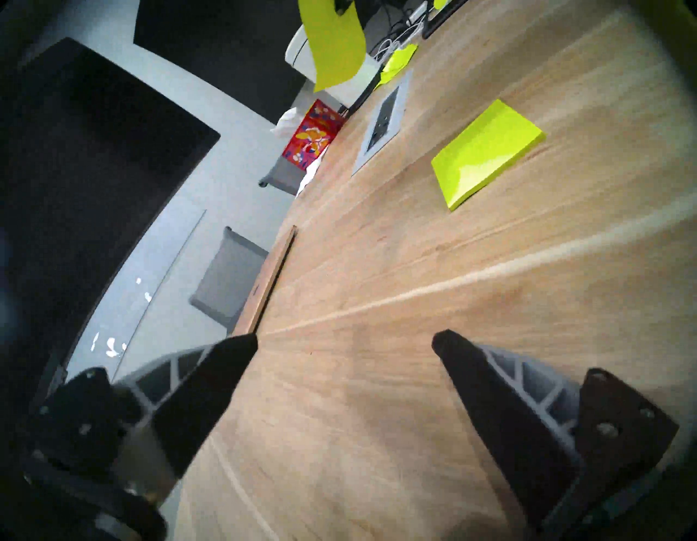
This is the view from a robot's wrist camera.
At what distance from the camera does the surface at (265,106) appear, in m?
about 1.277 meters
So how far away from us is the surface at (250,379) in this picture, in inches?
about 15.7 inches
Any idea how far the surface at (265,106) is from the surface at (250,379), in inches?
about 53.7 inches
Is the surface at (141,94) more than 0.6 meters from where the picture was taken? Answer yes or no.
no
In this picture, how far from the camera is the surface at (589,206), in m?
about 0.104 meters
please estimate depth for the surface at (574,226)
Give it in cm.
about 10.8 centimeters
